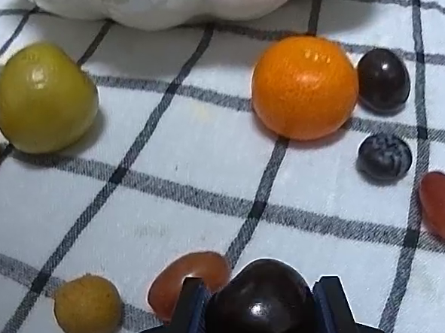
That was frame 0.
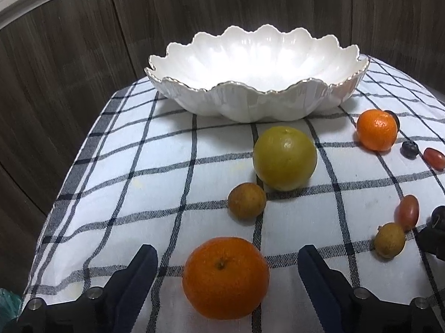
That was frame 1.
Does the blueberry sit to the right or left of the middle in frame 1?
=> right
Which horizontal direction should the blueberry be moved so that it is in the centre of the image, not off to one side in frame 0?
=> left
